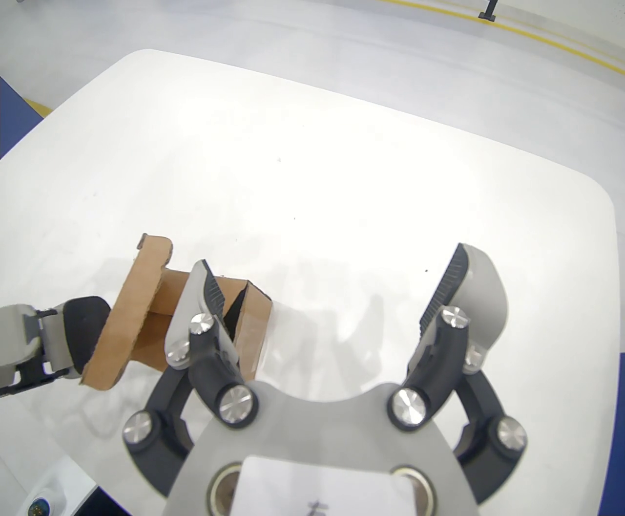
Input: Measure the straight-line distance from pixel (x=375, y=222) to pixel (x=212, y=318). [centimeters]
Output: Looks like 25.0 cm.
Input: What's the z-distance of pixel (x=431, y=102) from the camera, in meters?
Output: The depth is 1.446 m.
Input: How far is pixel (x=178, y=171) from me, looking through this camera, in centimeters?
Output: 34.1 cm.
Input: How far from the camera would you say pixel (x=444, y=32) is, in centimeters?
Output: That's 182.8 cm.
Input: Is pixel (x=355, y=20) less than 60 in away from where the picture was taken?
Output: No
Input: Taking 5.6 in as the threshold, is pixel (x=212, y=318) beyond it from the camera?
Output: No
